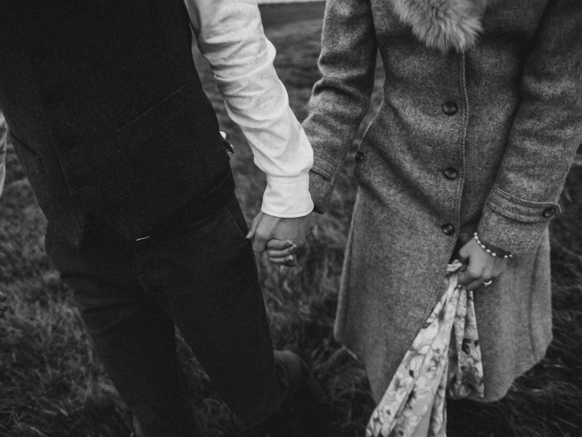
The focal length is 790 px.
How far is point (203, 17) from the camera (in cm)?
117.8
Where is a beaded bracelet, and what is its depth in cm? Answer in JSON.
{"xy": [490, 250], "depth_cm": 134.7}
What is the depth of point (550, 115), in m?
1.243
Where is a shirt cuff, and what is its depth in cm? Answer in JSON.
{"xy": [287, 196], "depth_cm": 128.6}
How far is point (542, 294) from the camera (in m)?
1.536
